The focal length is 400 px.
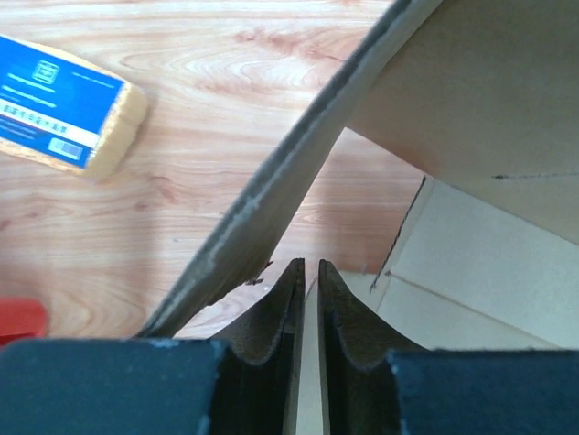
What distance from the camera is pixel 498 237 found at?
24.1 cm

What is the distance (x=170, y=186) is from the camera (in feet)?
0.906

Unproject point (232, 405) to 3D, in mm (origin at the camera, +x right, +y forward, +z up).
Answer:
(-6, 39, -18)

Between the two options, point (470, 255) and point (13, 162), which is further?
point (13, 162)

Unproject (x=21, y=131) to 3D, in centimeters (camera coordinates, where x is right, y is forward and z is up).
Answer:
(-16.6, 25.5, 5.3)

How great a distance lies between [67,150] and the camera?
0.820 ft

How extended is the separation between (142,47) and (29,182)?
12.4 cm

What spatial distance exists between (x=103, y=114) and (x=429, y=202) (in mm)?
213

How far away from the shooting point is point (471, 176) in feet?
0.692

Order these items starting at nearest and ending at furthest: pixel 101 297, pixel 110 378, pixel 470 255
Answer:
pixel 110 378 < pixel 470 255 < pixel 101 297

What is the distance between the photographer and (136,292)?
0.882 feet

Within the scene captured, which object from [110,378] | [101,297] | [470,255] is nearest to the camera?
[110,378]

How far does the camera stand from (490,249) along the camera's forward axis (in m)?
0.241

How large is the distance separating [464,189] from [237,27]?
0.636ft

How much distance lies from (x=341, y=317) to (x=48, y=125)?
0.795 ft

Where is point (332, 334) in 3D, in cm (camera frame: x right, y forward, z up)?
(0.9, 8.4, -2.5)

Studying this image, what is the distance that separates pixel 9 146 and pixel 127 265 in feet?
0.332

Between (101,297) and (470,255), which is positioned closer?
(470,255)

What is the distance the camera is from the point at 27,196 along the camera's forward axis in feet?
0.933

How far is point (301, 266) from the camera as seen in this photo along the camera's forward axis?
0.460 ft

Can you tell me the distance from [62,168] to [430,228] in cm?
23.3

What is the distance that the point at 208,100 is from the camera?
0.923 feet

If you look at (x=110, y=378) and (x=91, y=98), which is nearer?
(x=110, y=378)
